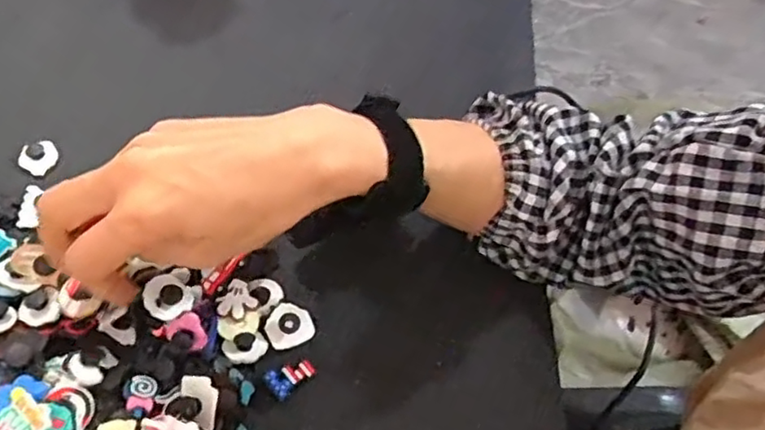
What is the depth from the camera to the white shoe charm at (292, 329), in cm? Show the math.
Opposite edges: (266, 335), (309, 313)
Real span parallel to the image plane ≈ 2.7 cm
Span in pixels = √((309 − 266)² + (335 − 313)²) = 48 px
Focal length ≈ 630 px
Distance = focal length × real span ÷ span in pixels = 630 × 2.7 ÷ 48 = 35.4 cm
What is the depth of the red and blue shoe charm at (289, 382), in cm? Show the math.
Opposite edges: (271, 392), (310, 361)
Real span parallel to the image plane ≈ 2.7 cm
Span in pixels = √((310 − 271)² + (392 − 361)²) = 50 px
Distance = focal length × real span ÷ span in pixels = 630 × 2.7 ÷ 50 = 34.0 cm
